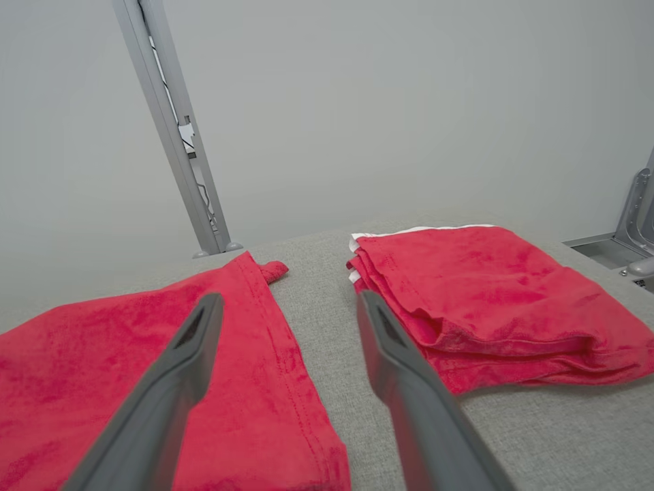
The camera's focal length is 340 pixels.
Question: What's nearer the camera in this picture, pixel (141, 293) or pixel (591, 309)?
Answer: pixel (591, 309)

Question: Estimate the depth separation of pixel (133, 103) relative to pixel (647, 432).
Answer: roughly 34.8 centimeters

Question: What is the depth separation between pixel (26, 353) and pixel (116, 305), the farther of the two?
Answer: roughly 4.3 centimeters

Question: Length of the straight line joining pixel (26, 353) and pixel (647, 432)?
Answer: roughly 38.1 centimeters

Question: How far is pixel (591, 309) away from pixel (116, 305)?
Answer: roughly 33.1 centimeters

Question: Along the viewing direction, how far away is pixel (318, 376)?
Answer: roughly 22.2 centimeters

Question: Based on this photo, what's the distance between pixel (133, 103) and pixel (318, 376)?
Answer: roughly 56.2 centimeters

